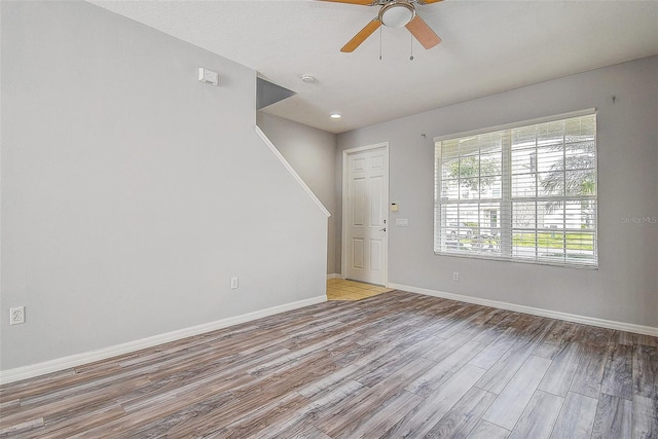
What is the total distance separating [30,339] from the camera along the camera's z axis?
2.21 metres

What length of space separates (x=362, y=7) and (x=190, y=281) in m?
2.81

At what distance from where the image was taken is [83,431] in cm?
165

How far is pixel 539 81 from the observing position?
3732 mm

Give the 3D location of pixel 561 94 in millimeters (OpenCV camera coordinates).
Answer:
(2693, -1451, 3621)

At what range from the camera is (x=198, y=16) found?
2607 mm

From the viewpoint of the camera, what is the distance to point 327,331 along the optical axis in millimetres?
3146

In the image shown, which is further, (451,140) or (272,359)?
(451,140)

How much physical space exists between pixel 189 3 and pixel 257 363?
2.87 meters

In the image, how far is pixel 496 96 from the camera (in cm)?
410

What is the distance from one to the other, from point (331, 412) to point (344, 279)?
4143 millimetres

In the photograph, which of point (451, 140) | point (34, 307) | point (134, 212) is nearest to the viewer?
point (34, 307)

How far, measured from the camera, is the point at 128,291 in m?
2.63

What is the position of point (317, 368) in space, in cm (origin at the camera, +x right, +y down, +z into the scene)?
(-9, 112, 236)

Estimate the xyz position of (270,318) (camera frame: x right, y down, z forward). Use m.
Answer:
(-0.66, 1.12, 3.57)

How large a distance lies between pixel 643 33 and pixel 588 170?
4.24ft

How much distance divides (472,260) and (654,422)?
2.59 metres

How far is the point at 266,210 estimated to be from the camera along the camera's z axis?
3.65 m

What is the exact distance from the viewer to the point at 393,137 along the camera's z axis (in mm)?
5168

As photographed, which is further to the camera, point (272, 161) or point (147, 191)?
point (272, 161)

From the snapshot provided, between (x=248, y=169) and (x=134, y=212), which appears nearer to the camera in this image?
(x=134, y=212)

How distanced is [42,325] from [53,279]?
0.33 metres

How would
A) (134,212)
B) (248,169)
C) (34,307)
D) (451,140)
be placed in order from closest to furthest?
1. (34,307)
2. (134,212)
3. (248,169)
4. (451,140)
